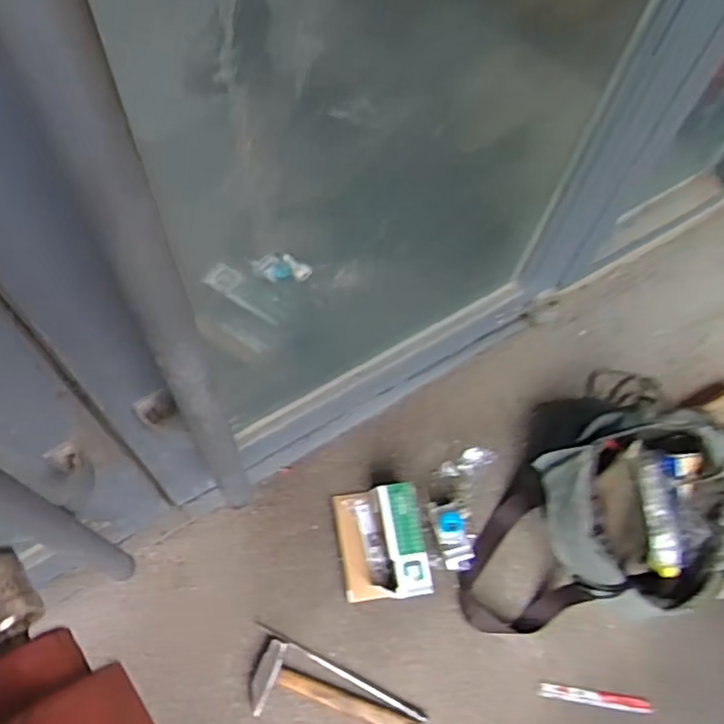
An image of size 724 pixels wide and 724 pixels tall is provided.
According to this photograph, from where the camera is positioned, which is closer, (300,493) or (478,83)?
(300,493)

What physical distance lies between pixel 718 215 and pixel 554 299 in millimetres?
229

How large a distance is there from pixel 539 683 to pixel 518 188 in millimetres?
691

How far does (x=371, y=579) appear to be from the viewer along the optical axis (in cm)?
95.8

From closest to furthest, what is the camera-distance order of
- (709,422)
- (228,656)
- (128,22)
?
1. (709,422)
2. (228,656)
3. (128,22)

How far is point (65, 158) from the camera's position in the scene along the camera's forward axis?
0.311 metres

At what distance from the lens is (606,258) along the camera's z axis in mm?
1055

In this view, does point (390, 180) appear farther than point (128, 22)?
No

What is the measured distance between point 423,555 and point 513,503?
15.4cm

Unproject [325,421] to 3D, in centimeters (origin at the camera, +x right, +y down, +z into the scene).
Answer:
(-5.4, 8.8, 100.8)

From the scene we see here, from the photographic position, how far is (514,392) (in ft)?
3.492

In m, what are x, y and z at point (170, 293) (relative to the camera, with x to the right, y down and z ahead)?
(-0.117, -0.040, 0.431)

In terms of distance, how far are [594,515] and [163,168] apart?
95.8 cm

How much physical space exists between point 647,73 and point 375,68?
1.973ft

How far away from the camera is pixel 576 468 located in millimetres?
870

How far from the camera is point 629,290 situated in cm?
105.8

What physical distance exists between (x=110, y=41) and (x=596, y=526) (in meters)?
1.162

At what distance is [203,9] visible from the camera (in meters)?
1.292

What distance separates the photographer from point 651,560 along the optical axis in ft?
2.860

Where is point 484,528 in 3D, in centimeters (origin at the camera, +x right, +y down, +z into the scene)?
(17.0, 24.0, 101.0)

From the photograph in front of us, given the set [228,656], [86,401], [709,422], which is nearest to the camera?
[86,401]

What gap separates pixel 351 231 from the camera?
4.023ft

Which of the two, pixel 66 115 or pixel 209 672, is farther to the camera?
pixel 209 672
